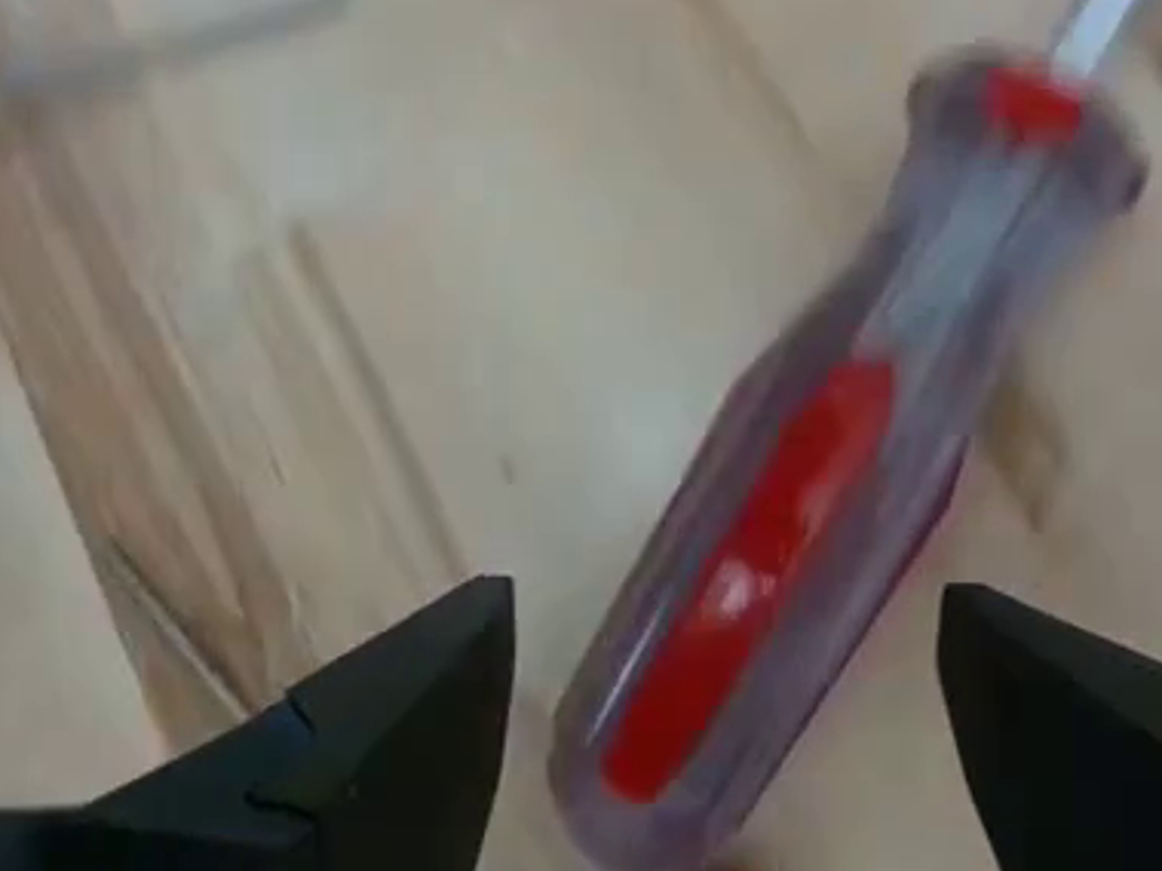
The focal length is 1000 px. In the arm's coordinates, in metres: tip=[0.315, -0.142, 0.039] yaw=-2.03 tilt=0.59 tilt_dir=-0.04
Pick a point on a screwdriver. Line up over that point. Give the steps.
Screwdriver: at (832, 479)
Where the gripper would land: (741, 629)
Error right in the picture ≈ 0.011 m
Error up in the picture ≈ 0.018 m
Picture right, in the arm's axes = (cos(yaw), sin(yaw)) = (cos(-2.03), sin(-2.03)) = (-0.443, -0.896)
Picture up, in the arm's axes = (-sin(yaw), cos(yaw)) = (0.896, -0.443)
Move = error right * picture right + error up * picture up = 0.011 * (-0.443, -0.896) + 0.018 * (0.896, -0.443) = (0.011, -0.018) m
Goal = tip + move = (0.315, -0.142) + (0.011, -0.018) = (0.326, -0.160) m
Distance to move = sqrt(0.011^2 + (-0.018)^2) = 0.021 m
Lined up already (within 0.02 m)? 0.021 >= 0.02, so no
